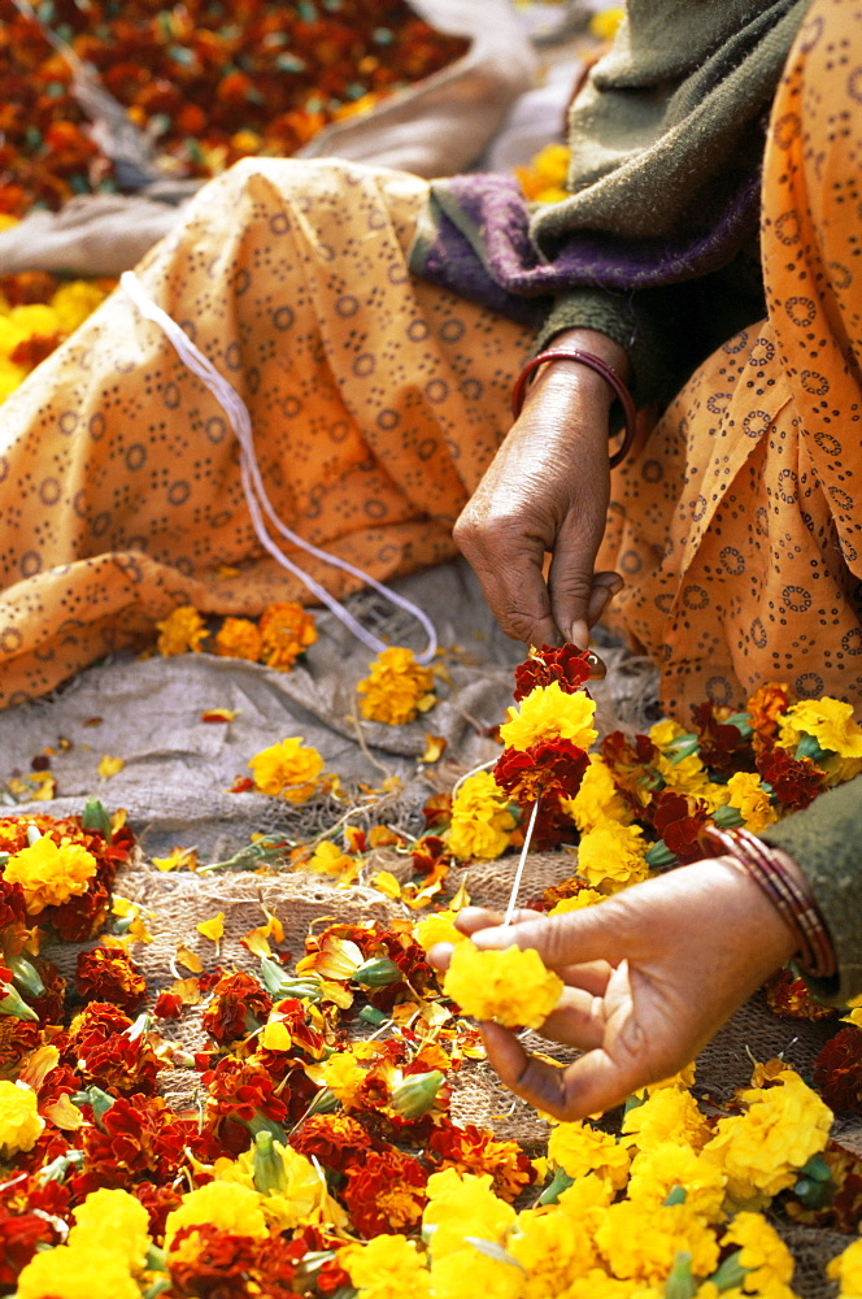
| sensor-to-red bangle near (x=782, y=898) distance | 70.8 cm. |
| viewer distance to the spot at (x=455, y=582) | 112.2 cm. |
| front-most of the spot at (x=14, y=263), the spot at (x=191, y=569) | The spot at (x=191, y=569). |
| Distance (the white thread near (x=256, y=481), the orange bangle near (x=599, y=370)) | 22.9 cm. |
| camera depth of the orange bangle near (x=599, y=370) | 93.2 cm. |
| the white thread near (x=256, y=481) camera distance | 106.4 cm. |
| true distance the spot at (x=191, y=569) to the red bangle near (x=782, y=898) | 48.3 cm. |
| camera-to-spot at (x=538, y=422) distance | 90.8 cm. |
